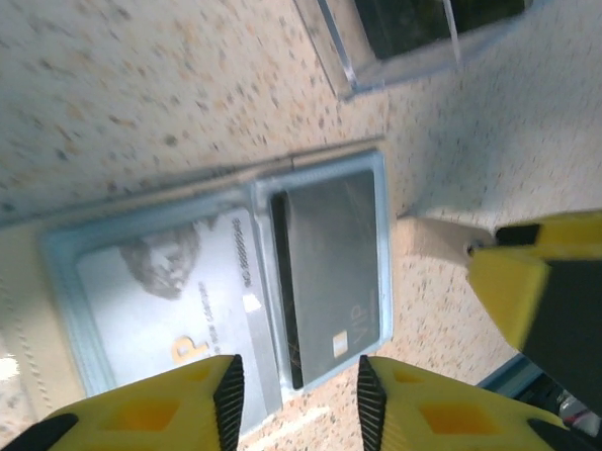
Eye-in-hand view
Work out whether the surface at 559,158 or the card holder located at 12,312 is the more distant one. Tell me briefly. The surface at 559,158 sits farther back.
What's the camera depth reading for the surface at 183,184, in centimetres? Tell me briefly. Looks like 12.9 centimeters.
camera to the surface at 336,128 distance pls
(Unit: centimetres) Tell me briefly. Somewhere near 16.6 centimeters.
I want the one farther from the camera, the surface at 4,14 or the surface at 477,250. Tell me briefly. The surface at 477,250 is further.
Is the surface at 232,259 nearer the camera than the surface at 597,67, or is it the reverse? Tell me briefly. The closer one is the surface at 232,259.
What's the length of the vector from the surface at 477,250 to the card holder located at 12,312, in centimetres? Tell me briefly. Approximately 16.7 centimeters.
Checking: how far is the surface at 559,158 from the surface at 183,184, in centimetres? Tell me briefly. 31.1 centimeters or so.
